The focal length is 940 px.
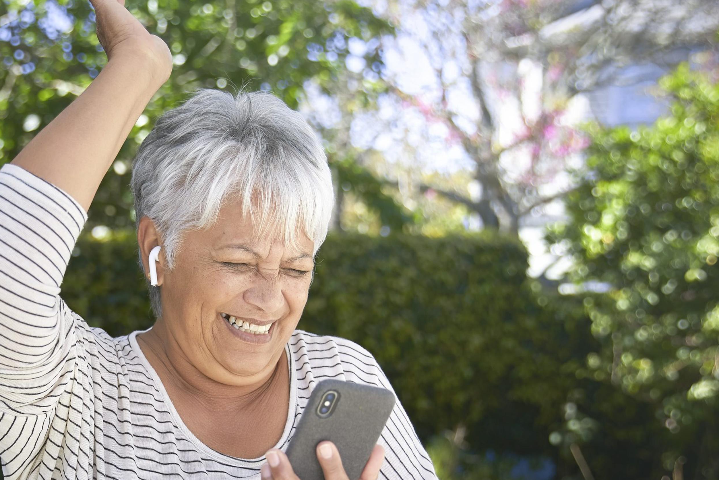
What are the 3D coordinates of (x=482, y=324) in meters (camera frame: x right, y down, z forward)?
(0.90, 0.62, 6.82)

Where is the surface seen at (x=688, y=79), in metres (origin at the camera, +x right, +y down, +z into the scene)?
(2.29, -1.12, 6.42)

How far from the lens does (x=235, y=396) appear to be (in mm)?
1796

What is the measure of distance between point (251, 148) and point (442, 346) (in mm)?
5133

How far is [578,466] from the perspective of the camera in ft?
22.4

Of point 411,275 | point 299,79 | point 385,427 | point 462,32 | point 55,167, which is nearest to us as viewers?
point 55,167

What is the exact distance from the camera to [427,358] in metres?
6.53

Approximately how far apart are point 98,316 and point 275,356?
423cm

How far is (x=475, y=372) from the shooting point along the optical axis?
6.83 metres

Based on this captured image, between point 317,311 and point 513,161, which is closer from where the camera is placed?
point 317,311

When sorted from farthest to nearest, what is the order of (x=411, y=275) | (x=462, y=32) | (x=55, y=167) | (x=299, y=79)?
(x=462, y=32)
(x=411, y=275)
(x=299, y=79)
(x=55, y=167)

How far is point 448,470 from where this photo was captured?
209 inches

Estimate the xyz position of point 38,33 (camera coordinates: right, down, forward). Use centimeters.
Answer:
(-186, -120, 566)

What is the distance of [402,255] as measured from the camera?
663 cm

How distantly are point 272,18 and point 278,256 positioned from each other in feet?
13.8

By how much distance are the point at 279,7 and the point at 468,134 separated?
7983mm

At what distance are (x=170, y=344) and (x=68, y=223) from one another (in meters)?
0.47

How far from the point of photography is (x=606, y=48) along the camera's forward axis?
1372 centimetres

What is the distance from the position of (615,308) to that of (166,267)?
5079mm

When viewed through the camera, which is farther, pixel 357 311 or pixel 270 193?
pixel 357 311

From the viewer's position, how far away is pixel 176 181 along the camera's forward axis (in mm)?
1642

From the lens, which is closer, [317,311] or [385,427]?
[385,427]

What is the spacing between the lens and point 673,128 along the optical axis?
20.1 feet
